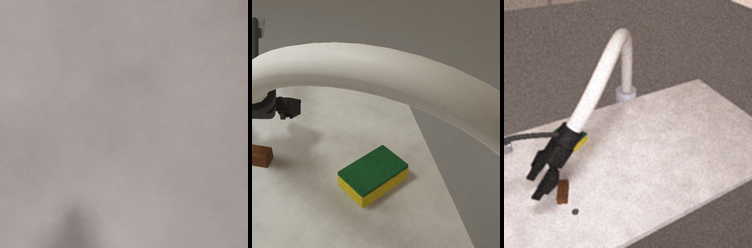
If you measured straight from the spot at 73,37 to the spot at 9,189 with a ruler, what would you get? Use inches. Just the number.
=> 3.0
Estimate the true distance between the spot at 122,111 and the spot at 108,39. Use inches. Just the number.
=> 1.3
How far is the spot at 183,97 from the spot at 119,221? Use inches. Just the number.
=> 2.4
is the camera less than 4 in away from the spot at 141,63
Return a boolean.
=> false
Depth reading at the spot at 108,39? Use inches. Just the number.
=> 8.0
Estimate how far from the lens the spot at 122,111 is. Use inches. Just the number.
=> 7.8
